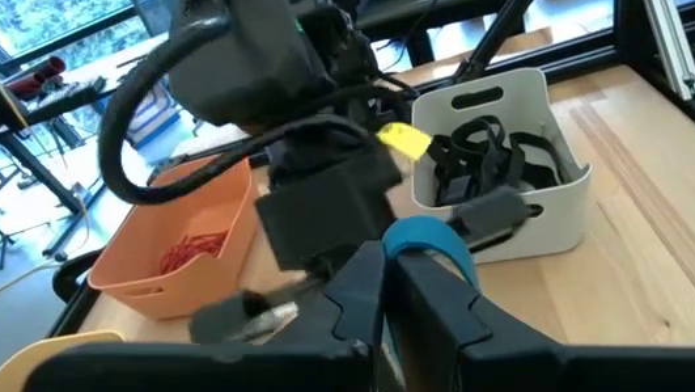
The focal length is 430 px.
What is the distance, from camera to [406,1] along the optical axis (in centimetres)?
78.8

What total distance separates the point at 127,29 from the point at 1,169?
1645 millimetres

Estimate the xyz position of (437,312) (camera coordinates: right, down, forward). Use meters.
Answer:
(0.015, 0.019, 0.069)

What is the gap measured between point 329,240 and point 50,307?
8.577 ft

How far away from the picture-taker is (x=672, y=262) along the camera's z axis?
12.50 inches

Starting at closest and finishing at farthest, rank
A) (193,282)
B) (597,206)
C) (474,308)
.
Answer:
(474,308), (597,206), (193,282)

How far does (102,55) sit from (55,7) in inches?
18.03

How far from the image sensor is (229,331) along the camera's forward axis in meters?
0.214

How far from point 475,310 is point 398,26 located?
797 mm

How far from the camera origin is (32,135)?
3138mm

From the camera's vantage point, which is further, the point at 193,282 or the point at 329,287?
the point at 193,282

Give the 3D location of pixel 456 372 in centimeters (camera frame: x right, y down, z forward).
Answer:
(1.6, 2.6, 6.2)

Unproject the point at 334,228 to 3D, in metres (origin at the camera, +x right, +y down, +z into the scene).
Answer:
(-0.006, 0.016, 0.209)

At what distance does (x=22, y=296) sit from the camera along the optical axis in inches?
94.51

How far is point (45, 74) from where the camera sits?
2358mm

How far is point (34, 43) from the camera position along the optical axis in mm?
3440

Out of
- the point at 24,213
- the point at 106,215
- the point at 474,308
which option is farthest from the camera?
the point at 24,213

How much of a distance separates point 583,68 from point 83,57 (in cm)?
398.6

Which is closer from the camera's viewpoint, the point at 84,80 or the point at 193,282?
the point at 193,282

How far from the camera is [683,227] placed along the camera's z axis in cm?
33.5

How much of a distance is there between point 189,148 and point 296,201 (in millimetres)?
633

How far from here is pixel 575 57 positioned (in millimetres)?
545

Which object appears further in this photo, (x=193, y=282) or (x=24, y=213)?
(x=24, y=213)
